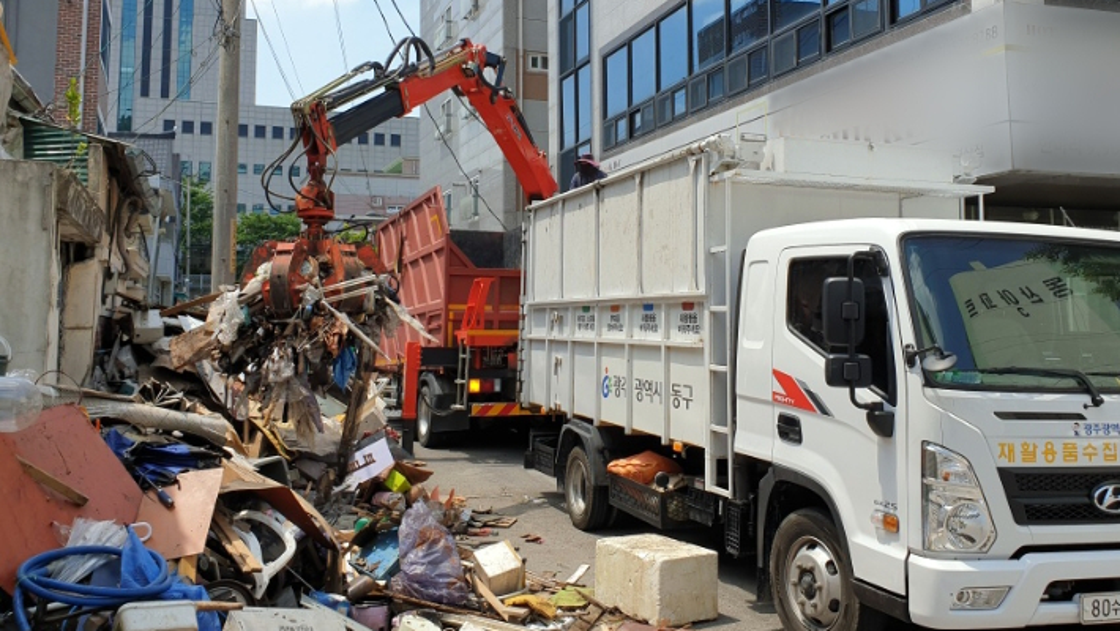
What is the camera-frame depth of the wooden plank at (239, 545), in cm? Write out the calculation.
Edges: (215, 511), (260, 572)
Actual size parallel to the image plane ≈ 41.9 cm
Size in the image = √((260 − 215)² + (572 − 511)²) = 76 px
Focal length ≈ 900 px
Depth = focal length × actual size / size in the image = 900 × 41.9 / 76 = 496.2 cm
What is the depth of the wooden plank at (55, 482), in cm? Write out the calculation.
Edges: (17, 459), (87, 502)
Actual size parallel to the image plane ≈ 40.2 cm
Size in the image = √((87 − 17)² + (502 − 459)²) = 82 px
Depth = focal length × actual size / size in the image = 900 × 40.2 / 82 = 441.2 cm
